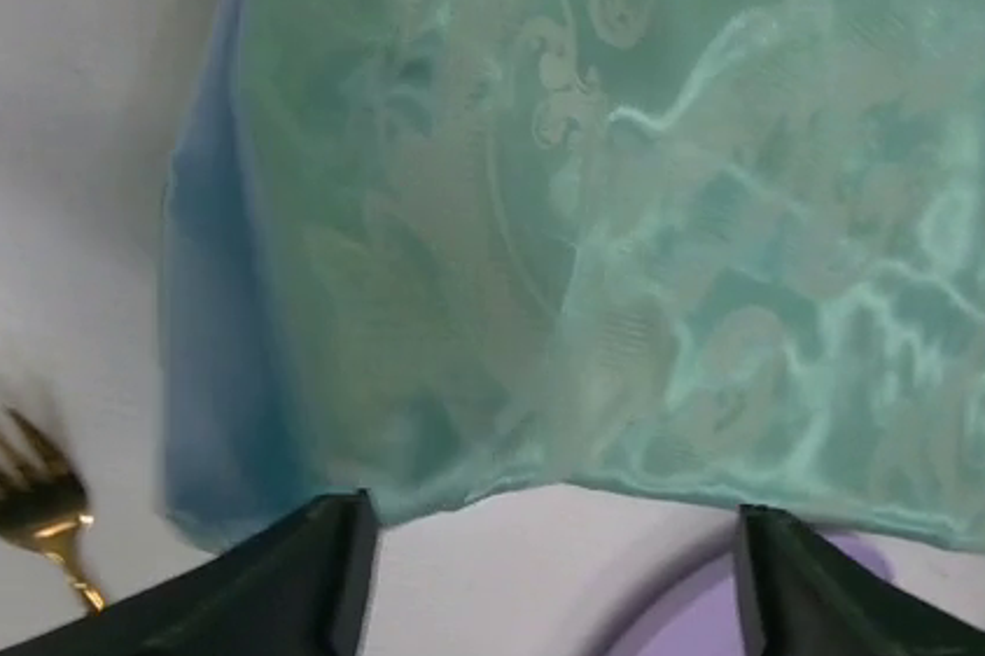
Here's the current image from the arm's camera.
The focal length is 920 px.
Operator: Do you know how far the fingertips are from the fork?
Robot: It's 152 millimeters.
